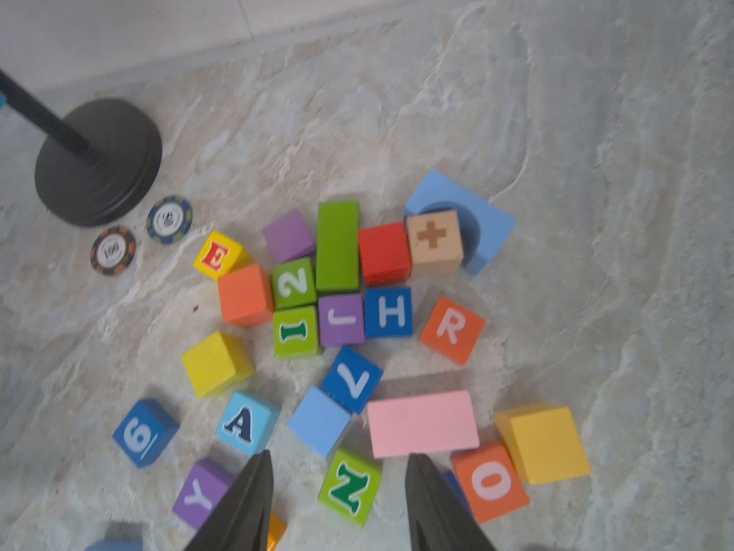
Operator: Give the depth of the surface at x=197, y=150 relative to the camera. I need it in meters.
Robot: Around 0.269 m.
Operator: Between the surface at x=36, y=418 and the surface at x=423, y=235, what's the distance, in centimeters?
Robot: Around 32.1 cm.
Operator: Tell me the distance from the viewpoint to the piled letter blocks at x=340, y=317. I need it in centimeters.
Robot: Around 20.1 cm.
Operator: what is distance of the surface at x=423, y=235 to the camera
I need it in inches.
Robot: Around 7.8 in.
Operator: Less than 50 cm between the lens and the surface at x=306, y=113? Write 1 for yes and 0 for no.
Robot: 1
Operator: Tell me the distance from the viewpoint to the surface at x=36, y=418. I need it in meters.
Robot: Around 0.213 m.
